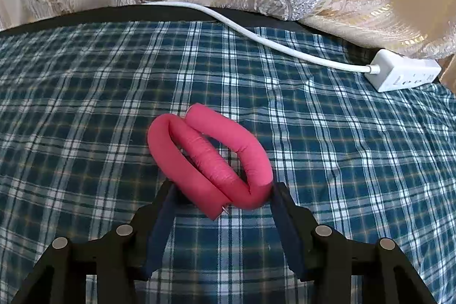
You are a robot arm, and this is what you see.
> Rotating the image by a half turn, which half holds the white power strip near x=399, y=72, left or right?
Left
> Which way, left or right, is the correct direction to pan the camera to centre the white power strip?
Right
